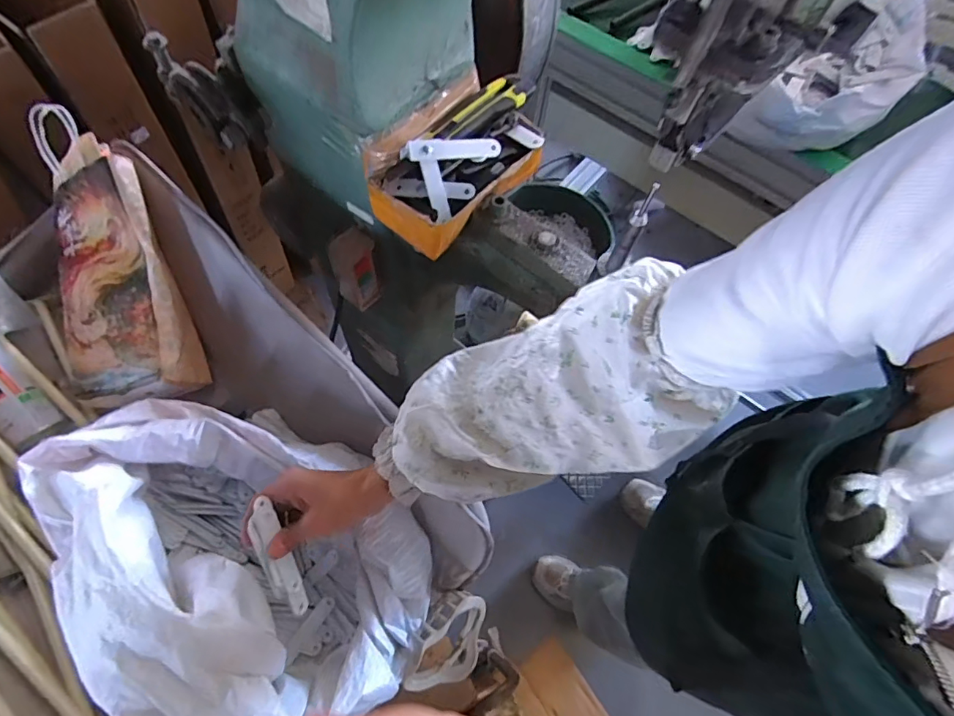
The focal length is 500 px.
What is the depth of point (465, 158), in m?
0.495
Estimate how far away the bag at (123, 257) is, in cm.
61.3
